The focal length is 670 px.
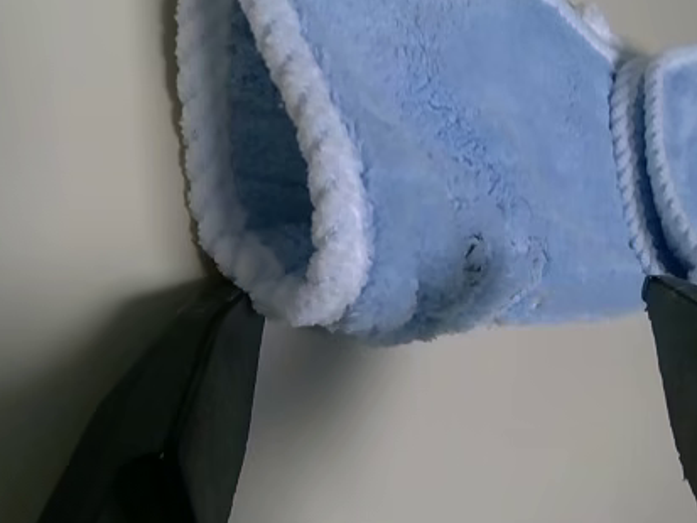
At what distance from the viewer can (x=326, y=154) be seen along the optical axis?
10.5cm

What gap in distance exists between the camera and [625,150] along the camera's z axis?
0.801 feet

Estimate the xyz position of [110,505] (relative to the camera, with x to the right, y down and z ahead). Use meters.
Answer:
(-0.026, 0.027, 0.077)

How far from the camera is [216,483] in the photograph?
9.7 cm

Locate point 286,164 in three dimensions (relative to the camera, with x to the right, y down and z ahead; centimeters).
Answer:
(-1.1, -1.8, 12.4)

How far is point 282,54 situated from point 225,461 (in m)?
0.06

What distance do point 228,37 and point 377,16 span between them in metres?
0.04

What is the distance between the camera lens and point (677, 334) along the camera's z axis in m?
0.11

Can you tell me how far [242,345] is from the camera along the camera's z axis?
0.374 ft

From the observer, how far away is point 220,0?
0.388 ft

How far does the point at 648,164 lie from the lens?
9.63 inches

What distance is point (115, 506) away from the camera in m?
0.08
